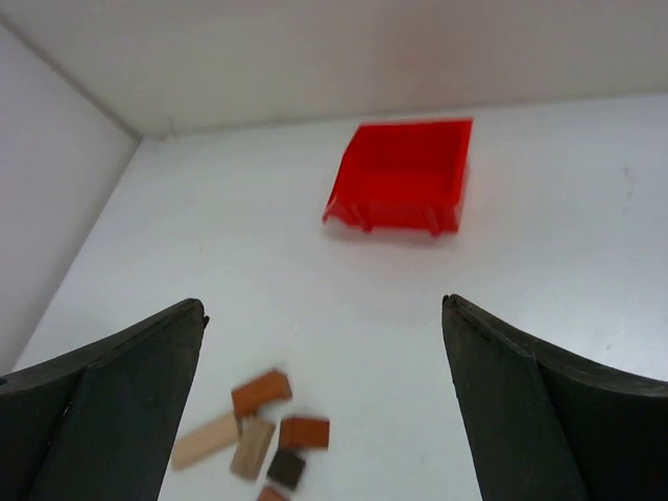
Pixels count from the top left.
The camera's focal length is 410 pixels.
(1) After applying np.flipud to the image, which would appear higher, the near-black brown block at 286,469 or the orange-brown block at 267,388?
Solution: the near-black brown block
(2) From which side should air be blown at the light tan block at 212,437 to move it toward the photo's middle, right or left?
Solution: left
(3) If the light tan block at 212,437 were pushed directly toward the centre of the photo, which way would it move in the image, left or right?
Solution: right
